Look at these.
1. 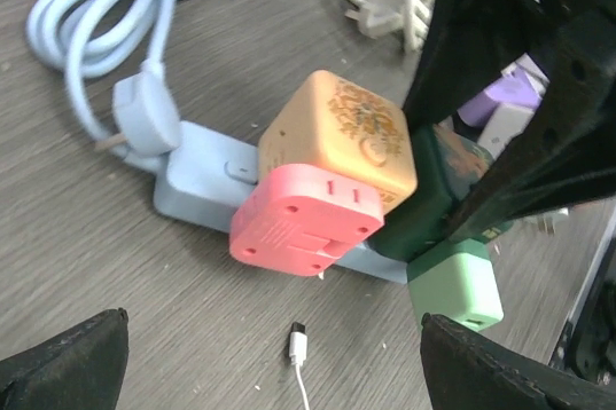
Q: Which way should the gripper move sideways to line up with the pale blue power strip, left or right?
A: left
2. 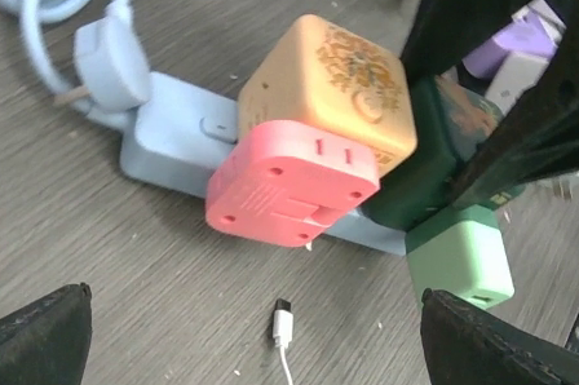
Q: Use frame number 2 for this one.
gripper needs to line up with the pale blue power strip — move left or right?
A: left
